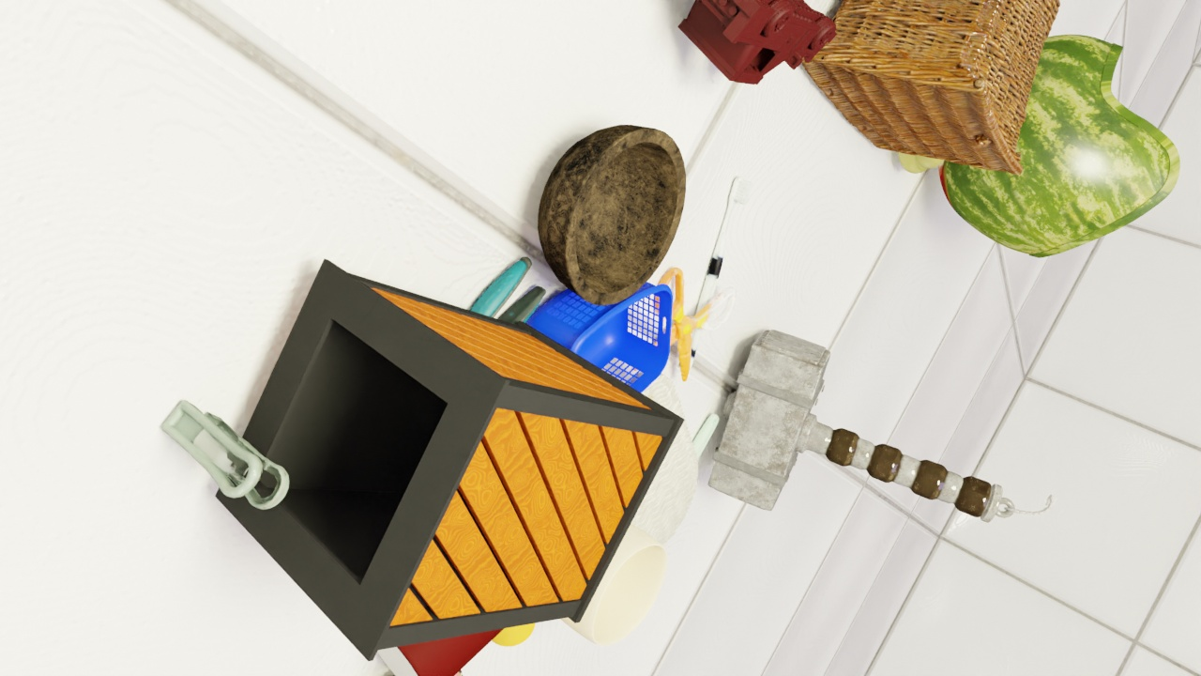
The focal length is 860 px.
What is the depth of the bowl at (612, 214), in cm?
58.2
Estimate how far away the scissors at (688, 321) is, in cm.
77.3
